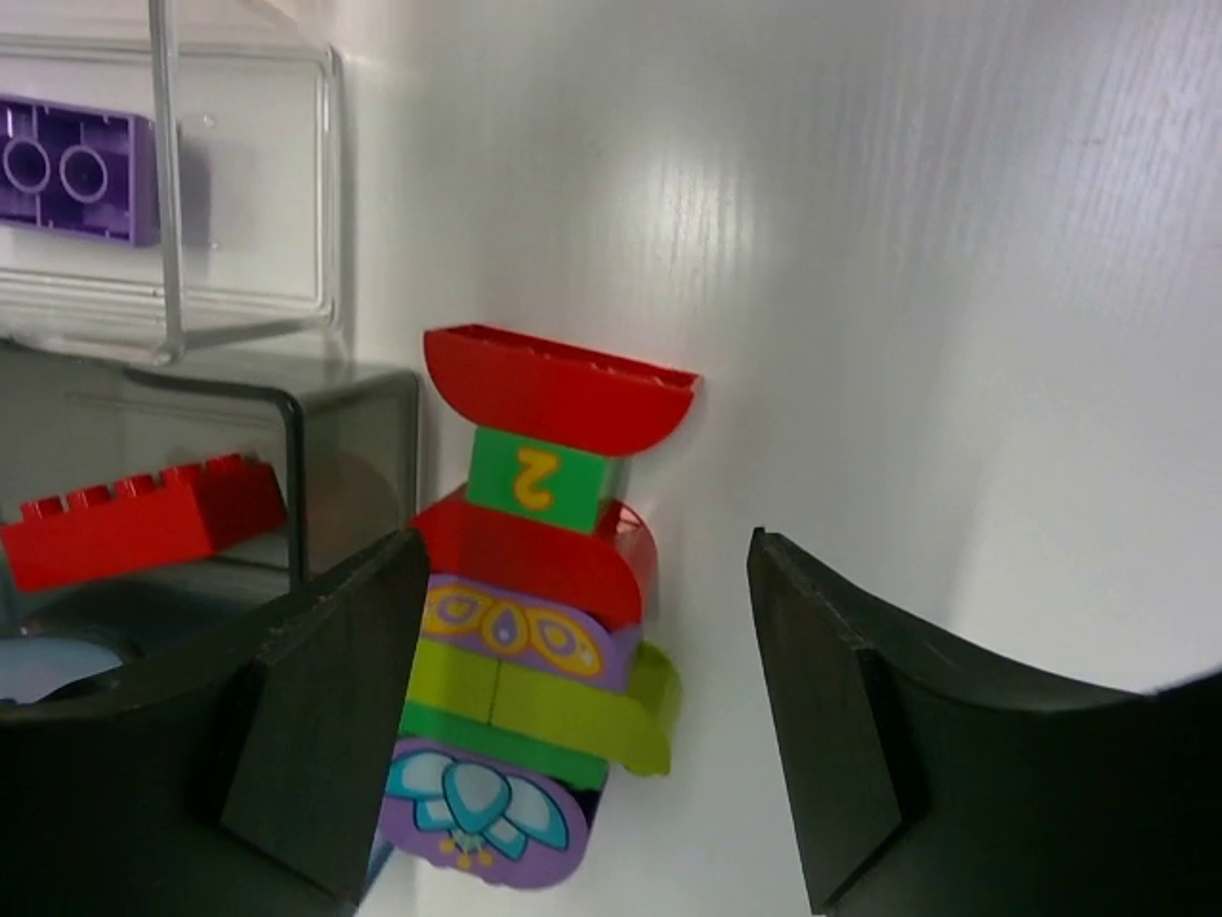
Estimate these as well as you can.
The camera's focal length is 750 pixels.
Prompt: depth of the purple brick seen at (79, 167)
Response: 0.186 m

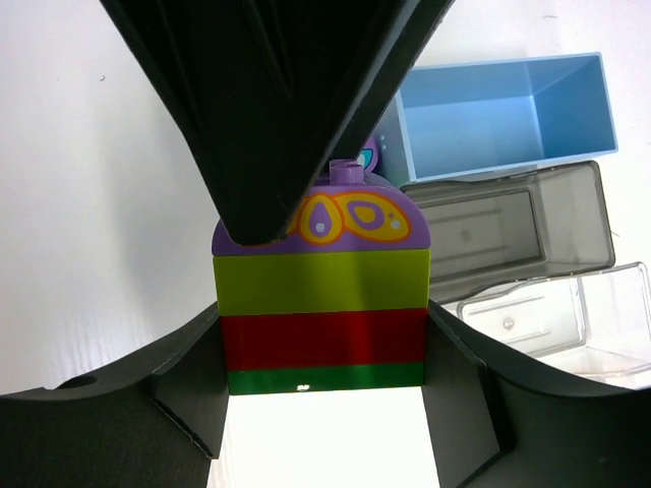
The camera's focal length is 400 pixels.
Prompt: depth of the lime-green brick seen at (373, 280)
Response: 0.118 m

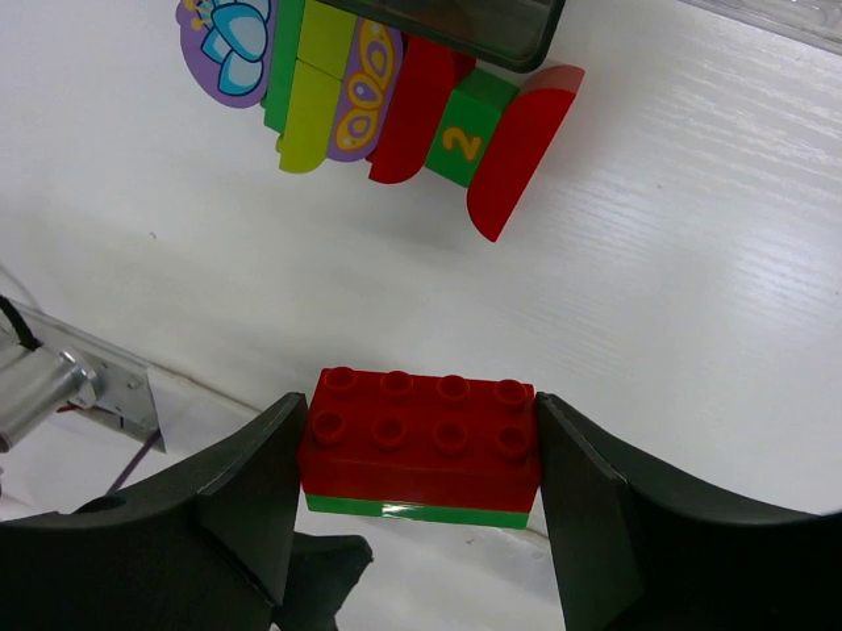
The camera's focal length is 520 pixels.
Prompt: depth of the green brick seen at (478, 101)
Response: 0.175 m

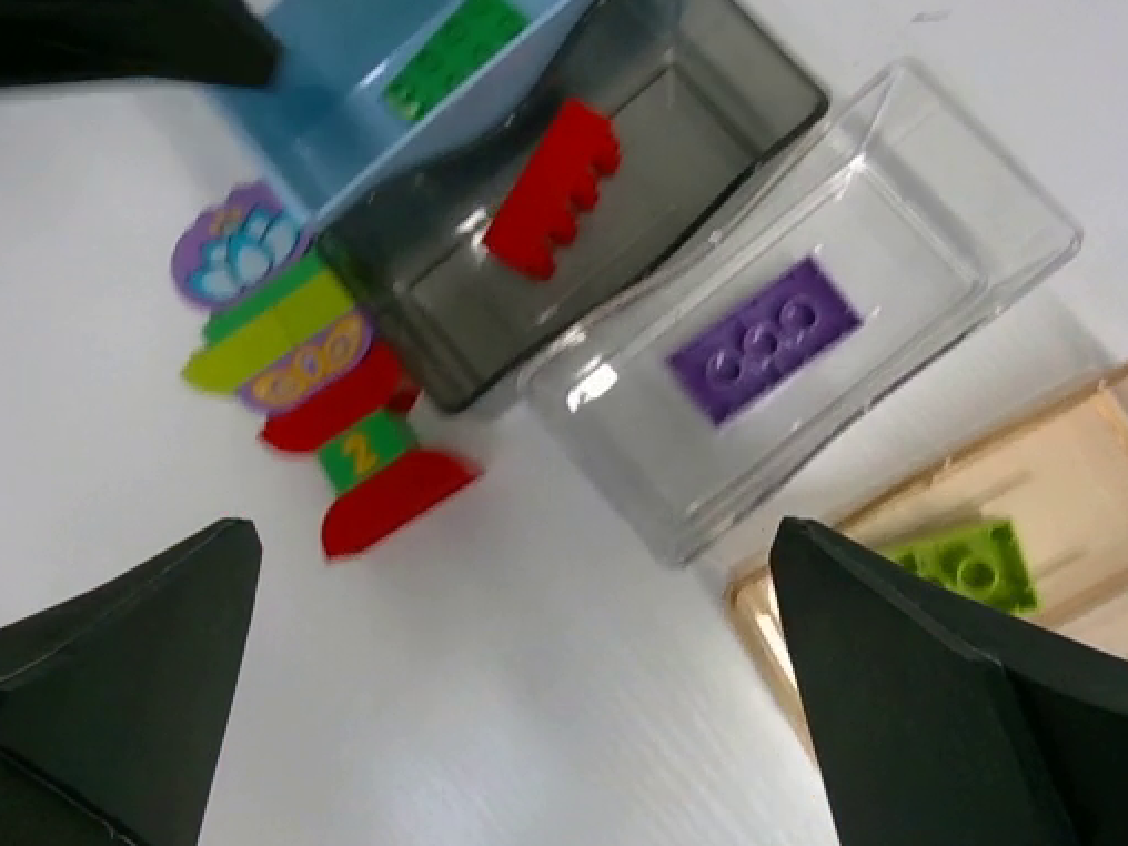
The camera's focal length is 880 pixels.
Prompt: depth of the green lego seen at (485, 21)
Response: 0.349 m

